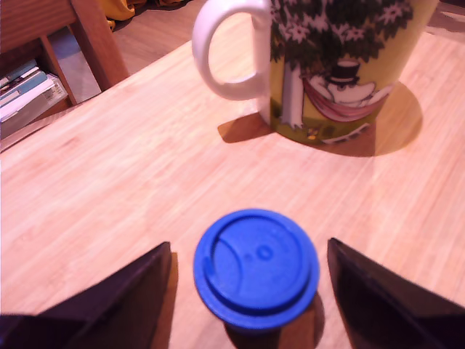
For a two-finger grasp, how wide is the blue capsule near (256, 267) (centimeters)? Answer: 3.6 centimeters
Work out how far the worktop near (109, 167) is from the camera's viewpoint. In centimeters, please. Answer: 16.6 centimeters
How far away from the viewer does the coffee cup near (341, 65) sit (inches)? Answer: 5.2 inches
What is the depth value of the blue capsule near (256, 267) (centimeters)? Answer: 9.3 centimeters
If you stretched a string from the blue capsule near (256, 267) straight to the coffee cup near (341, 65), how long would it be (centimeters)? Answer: 9.0 centimeters
